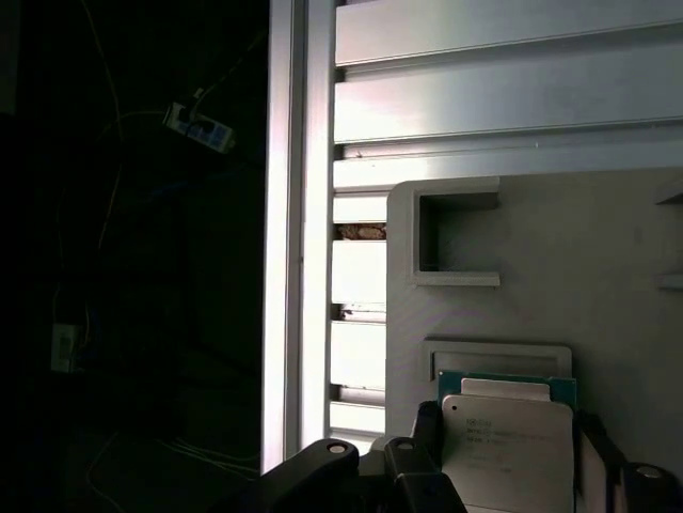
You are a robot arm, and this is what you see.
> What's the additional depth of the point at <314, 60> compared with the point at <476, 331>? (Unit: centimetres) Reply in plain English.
Seen from the camera, the point at <314, 60> lies further off than the point at <476, 331> by about 4.2 centimeters.
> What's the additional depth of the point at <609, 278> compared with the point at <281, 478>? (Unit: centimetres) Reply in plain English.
Seen from the camera, the point at <609, 278> lies further off than the point at <281, 478> by about 4.9 centimeters.
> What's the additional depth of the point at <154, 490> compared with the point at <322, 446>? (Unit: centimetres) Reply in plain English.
Seen from the camera, the point at <154, 490> lies further off than the point at <322, 446> by about 118.4 centimeters.
